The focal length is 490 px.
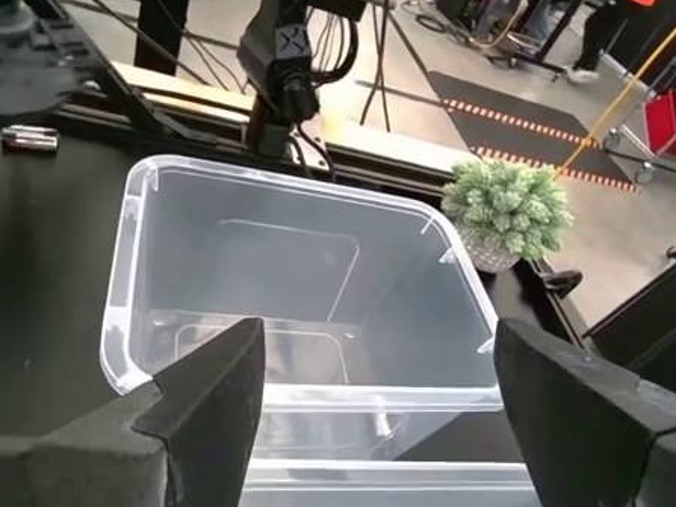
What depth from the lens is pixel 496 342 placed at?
0.105m

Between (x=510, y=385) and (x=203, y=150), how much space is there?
0.556 meters

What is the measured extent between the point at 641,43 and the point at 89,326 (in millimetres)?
5409

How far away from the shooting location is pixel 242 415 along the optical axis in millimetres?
89

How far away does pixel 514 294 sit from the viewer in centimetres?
62.7

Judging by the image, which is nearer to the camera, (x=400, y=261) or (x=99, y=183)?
(x=400, y=261)

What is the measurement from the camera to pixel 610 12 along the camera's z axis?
4.569 m

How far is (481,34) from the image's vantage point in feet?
14.832

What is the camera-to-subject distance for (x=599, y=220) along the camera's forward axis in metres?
2.912

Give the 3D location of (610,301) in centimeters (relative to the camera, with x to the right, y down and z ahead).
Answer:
(128.1, 22.9, 231.8)

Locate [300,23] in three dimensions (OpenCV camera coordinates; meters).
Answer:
(-0.040, -0.240, 0.511)

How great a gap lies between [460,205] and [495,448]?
280 millimetres

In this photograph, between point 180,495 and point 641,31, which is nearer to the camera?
point 180,495

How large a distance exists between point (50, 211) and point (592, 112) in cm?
488.5

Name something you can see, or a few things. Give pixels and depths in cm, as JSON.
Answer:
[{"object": "small potted plant", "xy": [507, 209], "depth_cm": 56.0}]

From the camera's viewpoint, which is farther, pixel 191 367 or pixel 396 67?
pixel 396 67

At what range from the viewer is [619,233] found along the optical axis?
2876 millimetres

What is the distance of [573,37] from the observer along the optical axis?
5.102 meters
